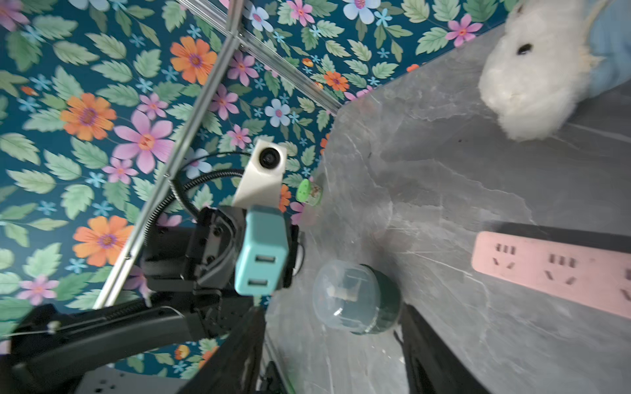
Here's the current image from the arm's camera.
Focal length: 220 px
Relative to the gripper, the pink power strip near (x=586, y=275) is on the right.
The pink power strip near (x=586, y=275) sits 17.8 centimeters from the camera.
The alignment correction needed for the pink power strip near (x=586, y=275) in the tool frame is 20.9 centimeters right and 4.9 centimeters down.
